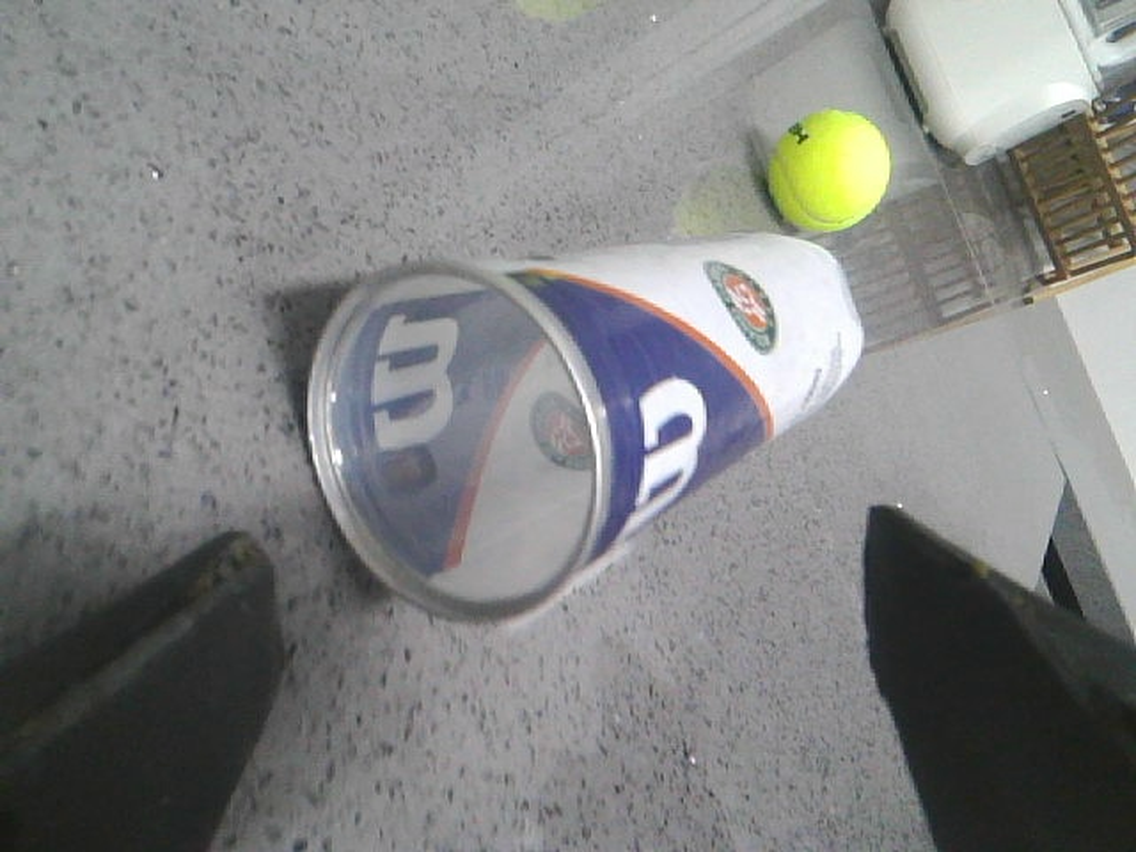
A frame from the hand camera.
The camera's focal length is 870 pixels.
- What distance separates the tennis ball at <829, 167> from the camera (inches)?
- 18.2 inches
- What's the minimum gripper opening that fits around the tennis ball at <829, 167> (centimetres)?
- 6.4 centimetres
